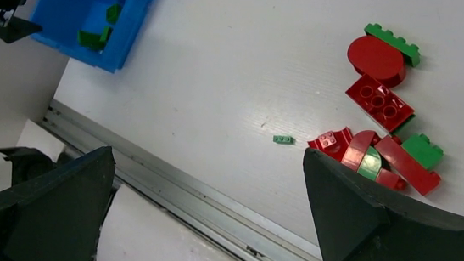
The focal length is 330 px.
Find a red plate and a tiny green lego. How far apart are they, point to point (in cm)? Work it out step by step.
Red plate: pixel (379, 102), depth ~ 34.4 cm
Tiny green lego: pixel (283, 139), depth ~ 42.8 cm
Difference across the image ~ 9.5 cm
Depth difference = 42.8 - 34.4 = 8.4 cm
Straight-line distance = sqrt(difference across the image**2 + depth difference**2) = sqrt(9.5**2 + 8.4**2) = 12.7 cm
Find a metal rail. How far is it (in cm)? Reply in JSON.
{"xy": [221, 208], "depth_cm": 46.4}
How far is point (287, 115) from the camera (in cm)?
43.6
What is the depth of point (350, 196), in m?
0.095
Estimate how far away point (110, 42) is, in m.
0.611
